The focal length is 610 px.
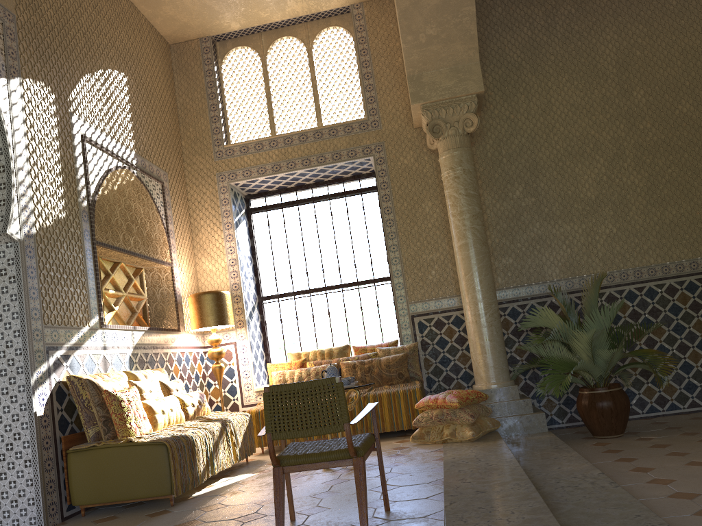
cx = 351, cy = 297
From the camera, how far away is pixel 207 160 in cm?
1176

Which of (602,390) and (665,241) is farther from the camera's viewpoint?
(665,241)

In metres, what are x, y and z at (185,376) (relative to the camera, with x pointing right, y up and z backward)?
(-2.83, -1.36, -10.39)

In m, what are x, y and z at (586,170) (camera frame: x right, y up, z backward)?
(4.14, 2.23, -10.68)

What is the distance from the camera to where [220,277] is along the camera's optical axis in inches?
454

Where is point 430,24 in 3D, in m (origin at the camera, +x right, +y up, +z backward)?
(1.27, 4.33, -9.67)

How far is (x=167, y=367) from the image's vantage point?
9774 mm

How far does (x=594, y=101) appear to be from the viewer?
1076 cm

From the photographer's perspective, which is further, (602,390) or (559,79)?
(559,79)

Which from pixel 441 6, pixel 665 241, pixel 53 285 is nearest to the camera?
pixel 53 285

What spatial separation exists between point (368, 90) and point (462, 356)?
17.2 feet

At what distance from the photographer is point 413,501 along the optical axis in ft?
17.7

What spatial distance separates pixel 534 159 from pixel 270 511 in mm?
7874

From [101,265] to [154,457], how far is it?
345 centimetres

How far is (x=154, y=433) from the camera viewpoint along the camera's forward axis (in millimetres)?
7116

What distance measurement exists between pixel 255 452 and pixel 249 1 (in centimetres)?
795

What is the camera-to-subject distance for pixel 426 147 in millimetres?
11139

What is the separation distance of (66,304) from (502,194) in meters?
7.34

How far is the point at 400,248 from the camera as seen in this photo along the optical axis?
435 inches

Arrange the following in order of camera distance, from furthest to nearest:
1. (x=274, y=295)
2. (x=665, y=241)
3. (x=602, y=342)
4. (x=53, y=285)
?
(x=274, y=295), (x=665, y=241), (x=602, y=342), (x=53, y=285)

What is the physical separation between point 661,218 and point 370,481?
730 cm

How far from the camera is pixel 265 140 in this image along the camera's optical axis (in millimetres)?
11605

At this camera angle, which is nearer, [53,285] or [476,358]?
[53,285]
